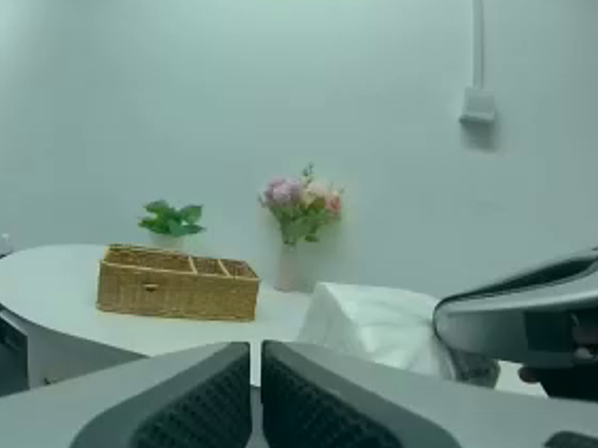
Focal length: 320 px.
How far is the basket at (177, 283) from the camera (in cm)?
61.0
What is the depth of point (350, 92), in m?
0.906
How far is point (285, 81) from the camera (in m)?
0.973
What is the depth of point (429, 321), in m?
0.169
